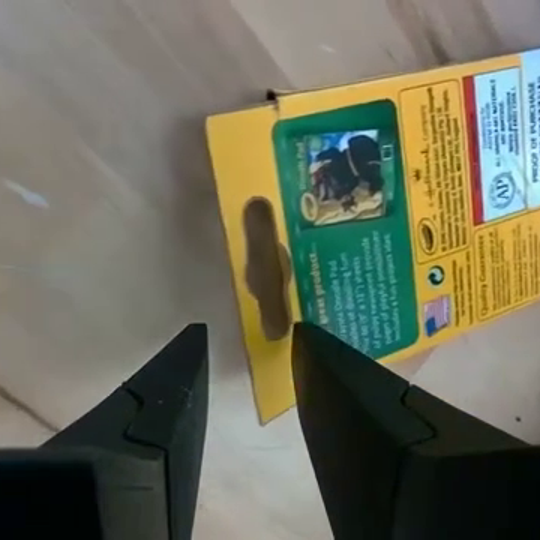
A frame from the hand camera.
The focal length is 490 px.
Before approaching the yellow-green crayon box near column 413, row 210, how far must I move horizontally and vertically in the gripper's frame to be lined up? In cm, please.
Move the gripper 3.8 cm right and 2.7 cm up.

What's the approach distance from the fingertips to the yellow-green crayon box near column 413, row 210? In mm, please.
22 mm ahead.

